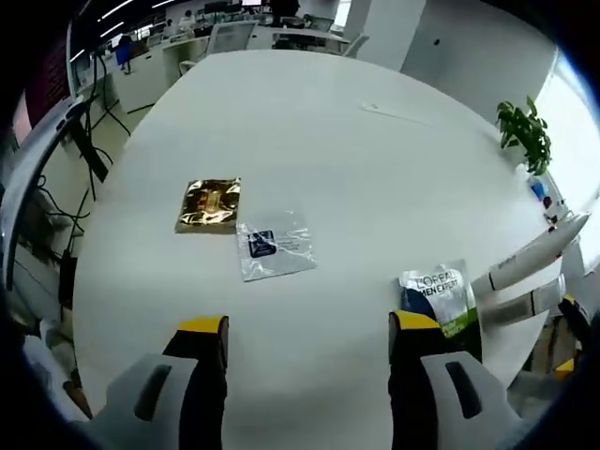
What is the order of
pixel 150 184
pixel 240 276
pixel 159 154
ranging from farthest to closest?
pixel 159 154, pixel 150 184, pixel 240 276

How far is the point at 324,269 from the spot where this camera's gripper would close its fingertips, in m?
0.05

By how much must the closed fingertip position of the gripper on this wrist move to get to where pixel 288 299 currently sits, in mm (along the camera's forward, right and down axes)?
(27, -10, 9)

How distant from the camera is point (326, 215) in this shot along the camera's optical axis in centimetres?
19.6

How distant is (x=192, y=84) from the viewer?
0.34 m

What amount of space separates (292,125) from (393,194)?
0.17 m

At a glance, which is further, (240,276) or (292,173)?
(292,173)

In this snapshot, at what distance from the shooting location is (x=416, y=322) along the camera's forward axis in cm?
7.6

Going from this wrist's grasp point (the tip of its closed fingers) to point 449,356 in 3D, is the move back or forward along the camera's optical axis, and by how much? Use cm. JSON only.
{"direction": "back", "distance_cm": 7.6}

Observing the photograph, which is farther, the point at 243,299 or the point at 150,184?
the point at 150,184

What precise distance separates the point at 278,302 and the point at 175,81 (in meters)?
2.65

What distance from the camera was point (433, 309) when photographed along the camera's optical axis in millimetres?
151

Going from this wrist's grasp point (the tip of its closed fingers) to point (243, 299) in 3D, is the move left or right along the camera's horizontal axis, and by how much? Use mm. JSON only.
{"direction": "left", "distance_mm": 46}

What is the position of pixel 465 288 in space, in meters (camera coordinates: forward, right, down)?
(0.166, 0.188, 0.074)

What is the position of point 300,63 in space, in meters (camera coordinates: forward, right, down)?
(0.478, -0.012, -0.515)

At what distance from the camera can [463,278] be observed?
0.17 metres

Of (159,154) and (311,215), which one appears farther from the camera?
(159,154)

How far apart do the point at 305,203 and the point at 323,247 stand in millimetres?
50

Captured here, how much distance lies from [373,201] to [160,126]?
1.191ft

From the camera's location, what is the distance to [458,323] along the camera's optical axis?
0.14m

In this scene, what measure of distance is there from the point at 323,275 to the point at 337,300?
0.081ft

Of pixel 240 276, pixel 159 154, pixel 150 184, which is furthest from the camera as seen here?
pixel 159 154

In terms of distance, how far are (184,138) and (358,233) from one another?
27.1 centimetres

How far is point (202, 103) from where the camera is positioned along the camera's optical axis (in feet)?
0.95

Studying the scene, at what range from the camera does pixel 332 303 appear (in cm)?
15.4

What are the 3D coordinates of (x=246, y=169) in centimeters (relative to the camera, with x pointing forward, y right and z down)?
(21.3, -6.6, -6.3)

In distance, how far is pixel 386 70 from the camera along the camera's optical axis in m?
0.64
